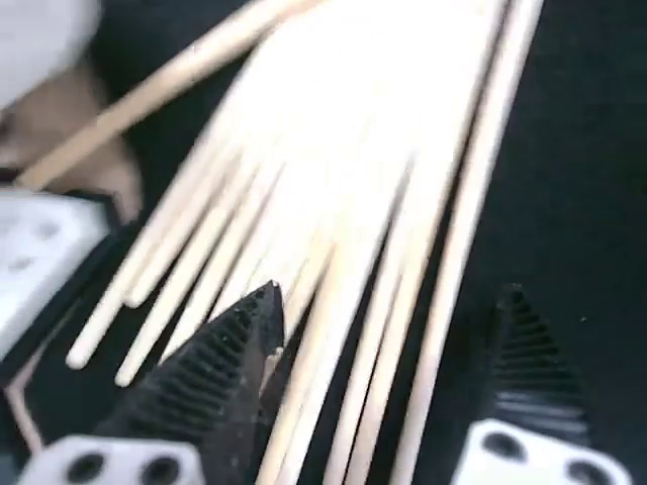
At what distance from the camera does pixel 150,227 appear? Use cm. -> 13.4 centimeters
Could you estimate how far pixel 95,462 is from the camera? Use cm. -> 7.4 centimeters
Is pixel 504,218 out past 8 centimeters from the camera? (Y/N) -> Y
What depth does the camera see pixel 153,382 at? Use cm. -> 9.3 centimeters
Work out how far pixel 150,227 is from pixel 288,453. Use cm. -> 7.8 centimeters
